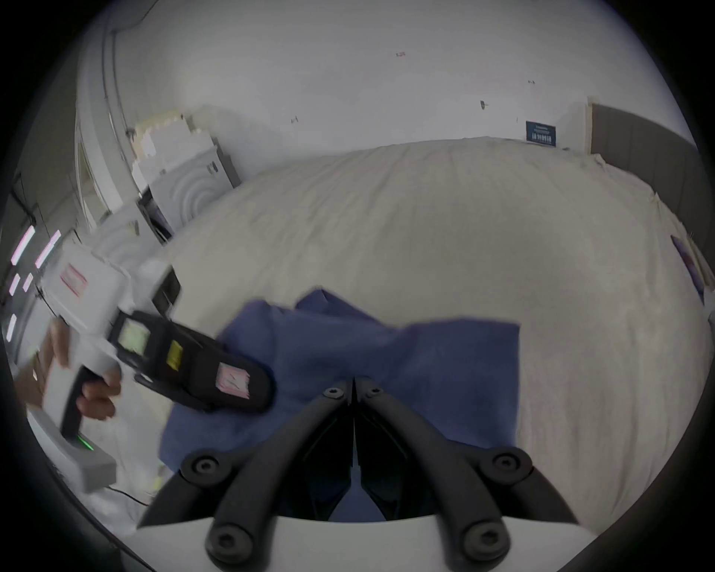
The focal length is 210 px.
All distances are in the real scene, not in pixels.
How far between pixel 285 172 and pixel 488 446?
1110 mm

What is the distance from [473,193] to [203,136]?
1.642 meters

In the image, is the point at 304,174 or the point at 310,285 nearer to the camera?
the point at 310,285

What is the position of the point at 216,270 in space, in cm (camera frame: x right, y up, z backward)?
(-26.8, 3.0, -34.3)

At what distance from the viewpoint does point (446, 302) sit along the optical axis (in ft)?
0.594

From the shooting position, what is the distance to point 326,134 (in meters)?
0.950

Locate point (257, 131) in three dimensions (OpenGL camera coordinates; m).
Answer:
(-0.634, 0.979, -1.001)

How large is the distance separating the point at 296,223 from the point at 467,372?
35.4cm

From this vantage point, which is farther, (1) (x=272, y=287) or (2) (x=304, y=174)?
(2) (x=304, y=174)

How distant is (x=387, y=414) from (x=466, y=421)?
0.072m

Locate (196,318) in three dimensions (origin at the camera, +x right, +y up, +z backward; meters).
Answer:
(-0.249, -0.049, -0.262)

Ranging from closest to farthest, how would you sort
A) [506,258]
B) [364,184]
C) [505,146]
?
[506,258]
[364,184]
[505,146]

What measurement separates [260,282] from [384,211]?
0.700ft

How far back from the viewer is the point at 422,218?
0.918 feet

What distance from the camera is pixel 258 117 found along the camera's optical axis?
925mm

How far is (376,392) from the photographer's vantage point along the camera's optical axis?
0.276 ft

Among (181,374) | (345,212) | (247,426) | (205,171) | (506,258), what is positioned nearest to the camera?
(181,374)

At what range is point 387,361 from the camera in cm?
13.4

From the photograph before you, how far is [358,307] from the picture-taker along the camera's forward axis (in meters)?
0.203

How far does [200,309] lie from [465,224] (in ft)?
1.351

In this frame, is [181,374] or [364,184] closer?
[181,374]

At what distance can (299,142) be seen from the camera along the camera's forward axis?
3.346 feet

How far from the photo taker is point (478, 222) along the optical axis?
24.7 cm
